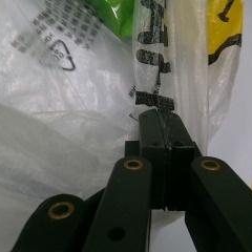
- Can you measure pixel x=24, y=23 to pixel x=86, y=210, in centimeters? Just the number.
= 9.5
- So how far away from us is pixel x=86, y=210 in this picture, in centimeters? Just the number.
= 6.1
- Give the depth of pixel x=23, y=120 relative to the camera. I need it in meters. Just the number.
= 0.101
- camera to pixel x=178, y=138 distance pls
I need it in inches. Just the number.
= 3.4
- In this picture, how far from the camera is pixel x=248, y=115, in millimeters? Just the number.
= 148
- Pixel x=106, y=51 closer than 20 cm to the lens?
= yes
